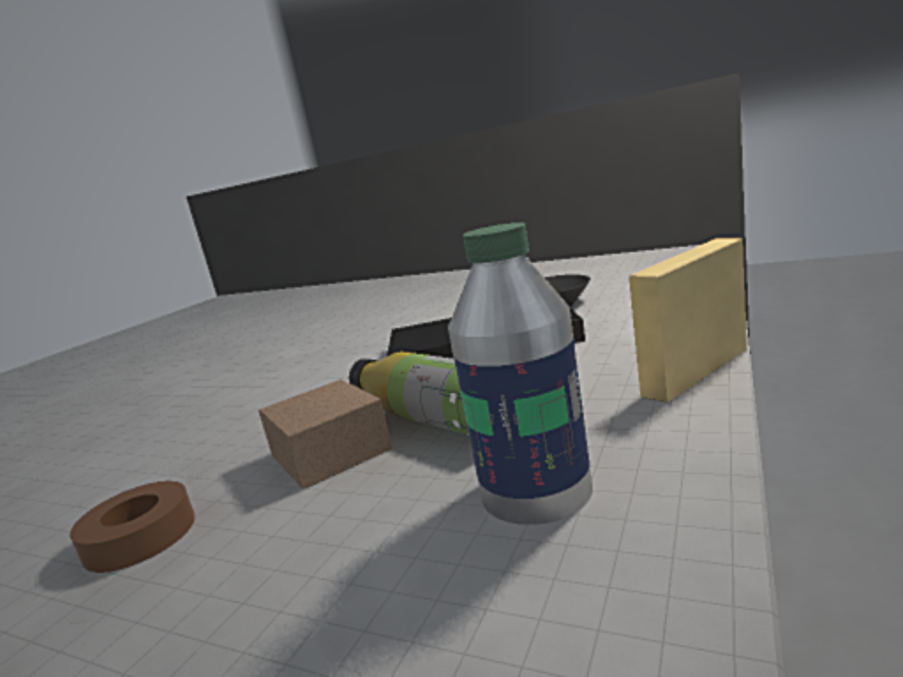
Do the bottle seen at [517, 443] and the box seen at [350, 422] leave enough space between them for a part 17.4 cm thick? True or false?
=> false
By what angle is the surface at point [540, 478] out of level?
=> 90°
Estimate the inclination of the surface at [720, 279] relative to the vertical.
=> 0°
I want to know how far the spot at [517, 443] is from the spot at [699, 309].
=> 19.8 cm
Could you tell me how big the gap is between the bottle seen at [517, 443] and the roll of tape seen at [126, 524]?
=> 17.7 cm
